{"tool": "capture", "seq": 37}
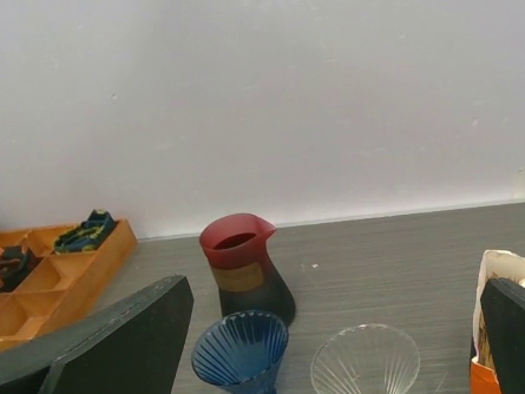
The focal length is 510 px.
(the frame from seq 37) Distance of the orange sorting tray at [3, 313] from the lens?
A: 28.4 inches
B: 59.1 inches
A: 28.4 inches
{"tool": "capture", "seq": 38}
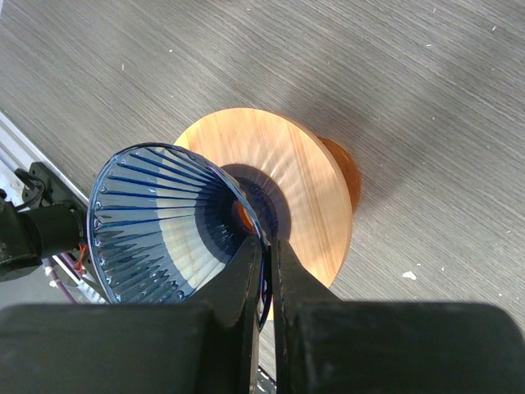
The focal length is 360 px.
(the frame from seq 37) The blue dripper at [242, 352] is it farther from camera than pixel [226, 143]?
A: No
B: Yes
A: No
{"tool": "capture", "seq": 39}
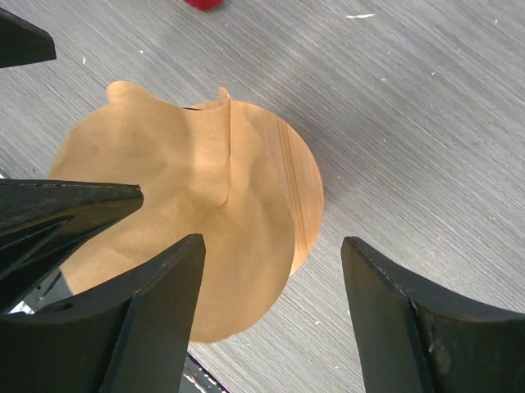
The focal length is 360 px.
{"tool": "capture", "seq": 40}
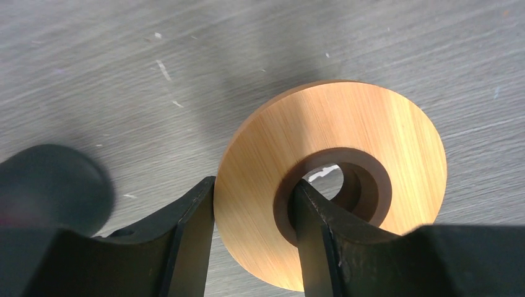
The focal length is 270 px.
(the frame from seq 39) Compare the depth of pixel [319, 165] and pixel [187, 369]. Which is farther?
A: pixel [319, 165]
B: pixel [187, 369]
B: pixel [187, 369]
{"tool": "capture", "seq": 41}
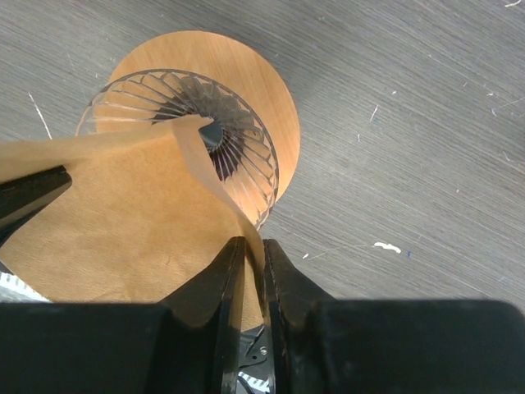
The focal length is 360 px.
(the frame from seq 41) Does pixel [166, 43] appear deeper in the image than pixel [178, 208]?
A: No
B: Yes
B: Yes
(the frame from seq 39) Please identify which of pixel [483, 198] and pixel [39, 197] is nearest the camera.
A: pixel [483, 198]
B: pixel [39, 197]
B: pixel [39, 197]
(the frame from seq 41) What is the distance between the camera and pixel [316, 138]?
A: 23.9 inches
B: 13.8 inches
B: 13.8 inches
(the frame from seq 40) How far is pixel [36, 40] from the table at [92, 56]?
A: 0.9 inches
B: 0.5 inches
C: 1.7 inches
C: 1.7 inches
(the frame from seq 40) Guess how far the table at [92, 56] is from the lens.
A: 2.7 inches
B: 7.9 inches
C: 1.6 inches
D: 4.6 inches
B: 7.9 inches
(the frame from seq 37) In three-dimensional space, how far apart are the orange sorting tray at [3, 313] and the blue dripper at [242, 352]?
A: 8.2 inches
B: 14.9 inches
B: 14.9 inches
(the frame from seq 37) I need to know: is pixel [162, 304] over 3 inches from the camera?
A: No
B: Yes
B: Yes
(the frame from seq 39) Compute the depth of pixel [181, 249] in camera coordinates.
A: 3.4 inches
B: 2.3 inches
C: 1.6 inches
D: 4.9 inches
D: 4.9 inches
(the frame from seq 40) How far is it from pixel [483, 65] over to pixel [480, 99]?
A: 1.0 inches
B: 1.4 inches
A: 1.0 inches
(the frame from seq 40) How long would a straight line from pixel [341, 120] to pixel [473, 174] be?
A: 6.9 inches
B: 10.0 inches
A: 6.9 inches
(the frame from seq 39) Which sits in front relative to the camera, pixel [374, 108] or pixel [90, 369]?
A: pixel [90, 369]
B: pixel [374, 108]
A: pixel [90, 369]
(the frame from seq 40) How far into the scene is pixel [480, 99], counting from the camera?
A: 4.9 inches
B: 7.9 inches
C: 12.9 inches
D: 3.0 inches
B: 7.9 inches
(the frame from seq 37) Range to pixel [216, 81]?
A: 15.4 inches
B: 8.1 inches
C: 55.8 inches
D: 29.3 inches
D: 29.3 inches
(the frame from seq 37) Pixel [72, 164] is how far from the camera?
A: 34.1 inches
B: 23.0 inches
A: 34.1 inches
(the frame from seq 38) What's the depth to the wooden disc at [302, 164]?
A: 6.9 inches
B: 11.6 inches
A: 6.9 inches
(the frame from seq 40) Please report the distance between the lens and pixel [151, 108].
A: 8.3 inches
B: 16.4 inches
A: 8.3 inches
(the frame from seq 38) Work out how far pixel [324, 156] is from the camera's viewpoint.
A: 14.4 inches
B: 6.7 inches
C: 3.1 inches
B: 6.7 inches
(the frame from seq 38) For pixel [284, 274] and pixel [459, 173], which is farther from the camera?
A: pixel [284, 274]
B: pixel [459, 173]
B: pixel [459, 173]
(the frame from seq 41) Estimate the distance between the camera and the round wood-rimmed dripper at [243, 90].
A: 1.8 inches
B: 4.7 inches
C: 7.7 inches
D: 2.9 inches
C: 7.7 inches
